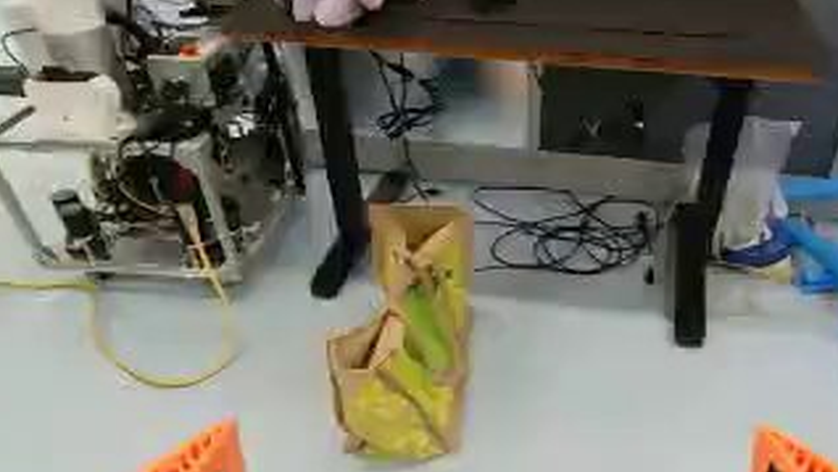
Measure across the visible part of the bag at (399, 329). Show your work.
True size ≈ 49.4 cm
Edge pixels: (399, 204), (399, 460)
Apparent size = 460 - 204 = 256 px
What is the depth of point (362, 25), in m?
1.133
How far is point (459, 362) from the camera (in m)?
1.280
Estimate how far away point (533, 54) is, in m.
1.045
